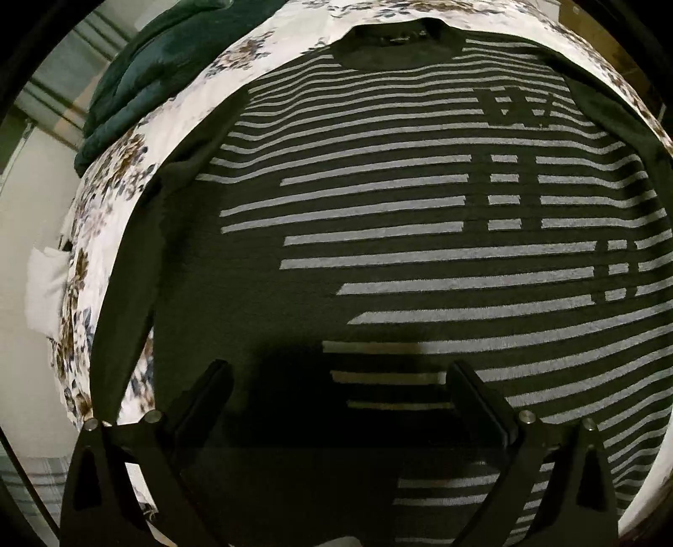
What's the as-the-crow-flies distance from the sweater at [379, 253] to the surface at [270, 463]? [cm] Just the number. 15.7
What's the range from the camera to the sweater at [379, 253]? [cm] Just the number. 15.1
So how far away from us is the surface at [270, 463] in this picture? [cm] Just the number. 14.0
